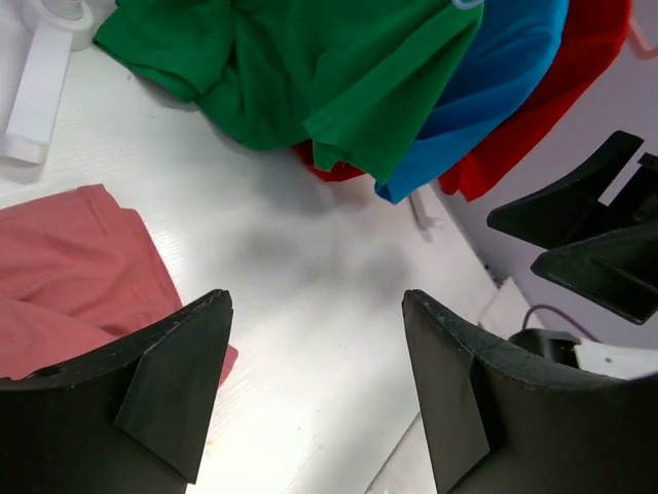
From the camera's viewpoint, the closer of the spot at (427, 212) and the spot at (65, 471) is the spot at (65, 471).
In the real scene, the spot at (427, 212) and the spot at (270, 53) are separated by 0.343 meters, point to point.
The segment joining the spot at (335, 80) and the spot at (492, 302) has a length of 0.506 meters.
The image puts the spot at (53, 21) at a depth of 0.381 meters.
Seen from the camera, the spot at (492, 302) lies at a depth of 0.715 meters.
